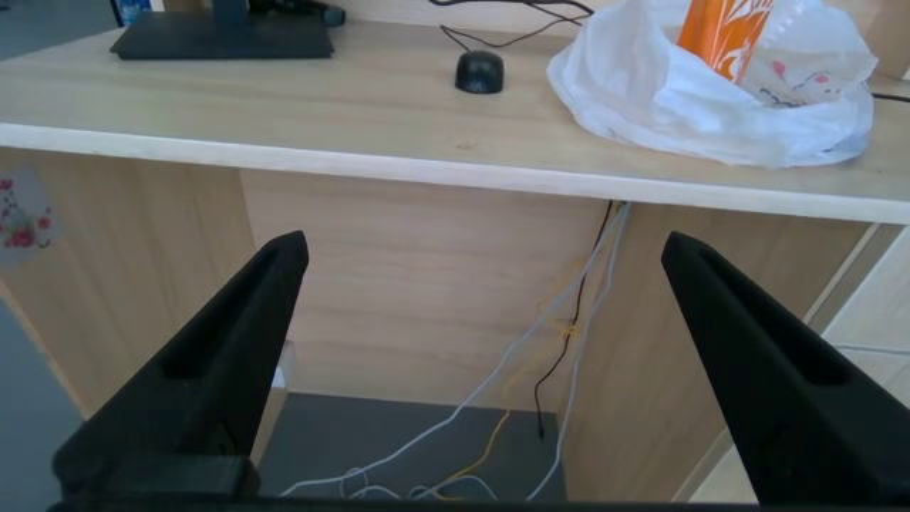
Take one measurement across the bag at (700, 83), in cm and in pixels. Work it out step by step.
True size ≈ 26.8 cm
Edges: (550, 83), (865, 83)
Apparent size = 865 - 550 = 315 px
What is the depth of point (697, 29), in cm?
37.9
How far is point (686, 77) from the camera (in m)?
0.296
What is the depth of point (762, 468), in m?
0.090
